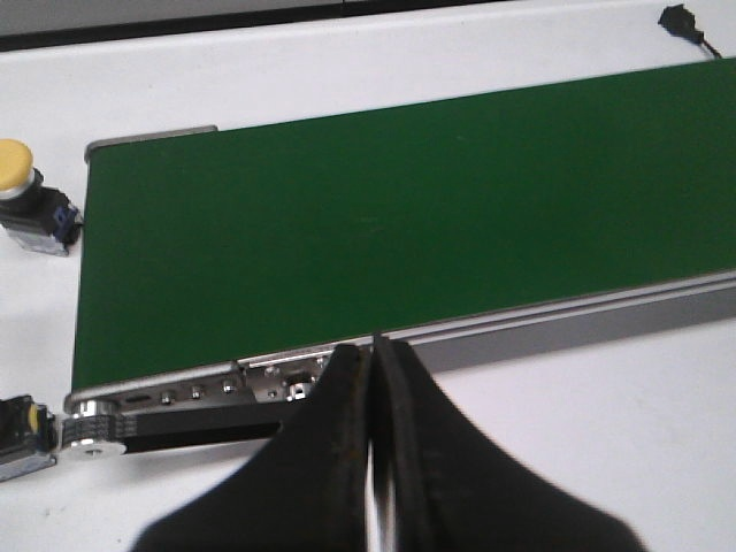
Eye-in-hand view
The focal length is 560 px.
Query: At what distance from the camera does the surface at (496,66) appear?
Result: ~489 mm
Query: At what distance from the camera does the surface at (304,123) appear?
Result: ~353 mm
Query: At what distance from the camera does the surface at (472,389) appear?
Result: ~338 mm
Query: At what distance from the camera does the surface at (329,212) appear?
Result: ~318 mm
